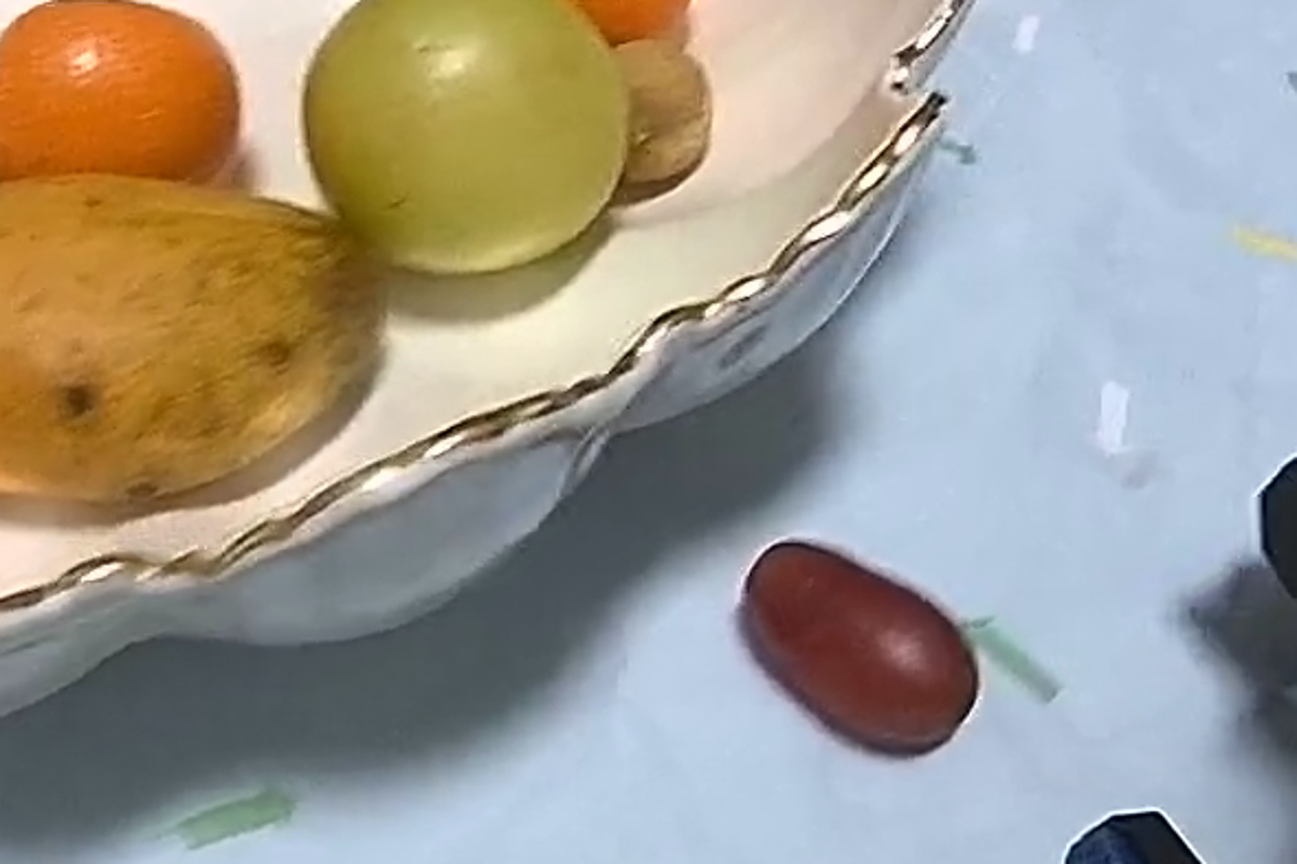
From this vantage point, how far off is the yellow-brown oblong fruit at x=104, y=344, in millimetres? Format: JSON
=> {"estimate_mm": 163}
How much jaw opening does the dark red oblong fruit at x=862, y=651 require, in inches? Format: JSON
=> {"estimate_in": 0.8}
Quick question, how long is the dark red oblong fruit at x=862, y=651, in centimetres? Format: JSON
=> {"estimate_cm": 3.2}
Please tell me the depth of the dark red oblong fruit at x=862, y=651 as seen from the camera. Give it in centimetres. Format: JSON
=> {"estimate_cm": 16.0}
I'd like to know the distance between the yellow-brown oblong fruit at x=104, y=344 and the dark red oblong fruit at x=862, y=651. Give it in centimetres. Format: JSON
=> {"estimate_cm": 10.1}
